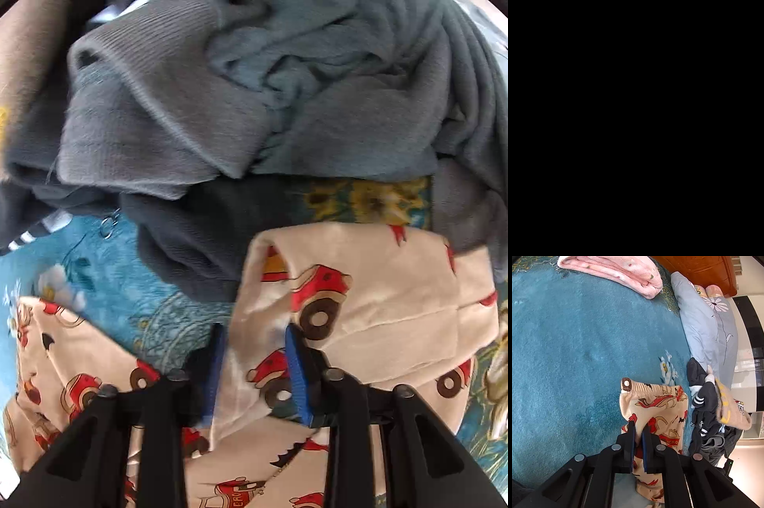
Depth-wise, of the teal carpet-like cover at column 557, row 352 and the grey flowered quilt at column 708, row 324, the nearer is the teal carpet-like cover.
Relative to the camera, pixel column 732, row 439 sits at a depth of 0.325 metres.
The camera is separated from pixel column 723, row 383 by 0.824 metres.
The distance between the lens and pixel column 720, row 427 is 0.324 metres.
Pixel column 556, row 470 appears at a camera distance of 0.091 metres.
